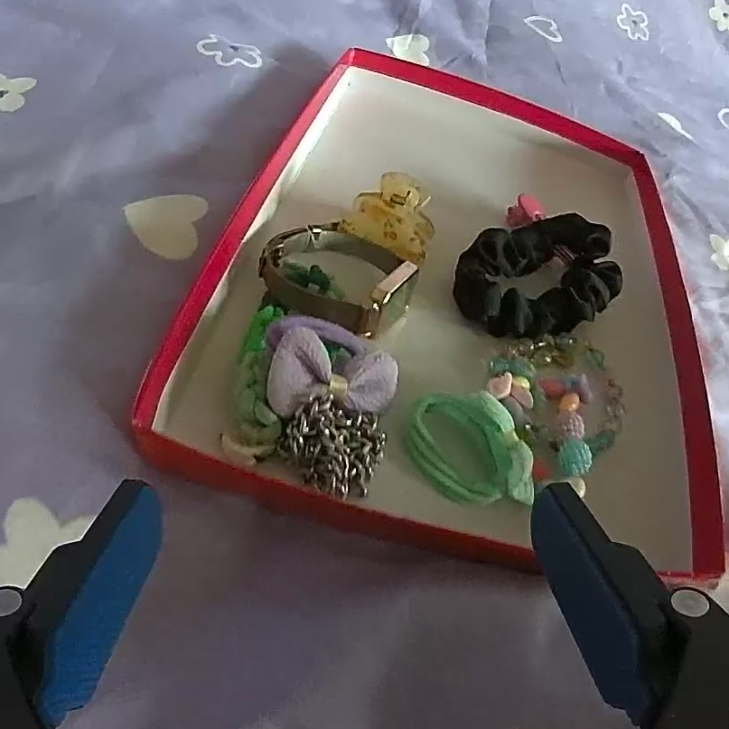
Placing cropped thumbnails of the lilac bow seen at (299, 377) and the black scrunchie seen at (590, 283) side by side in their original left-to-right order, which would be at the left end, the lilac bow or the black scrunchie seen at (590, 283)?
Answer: the lilac bow
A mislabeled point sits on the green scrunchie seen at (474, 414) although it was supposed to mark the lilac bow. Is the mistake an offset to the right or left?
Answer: right
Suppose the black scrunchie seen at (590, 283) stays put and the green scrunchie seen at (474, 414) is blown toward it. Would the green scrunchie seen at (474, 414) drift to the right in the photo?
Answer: yes
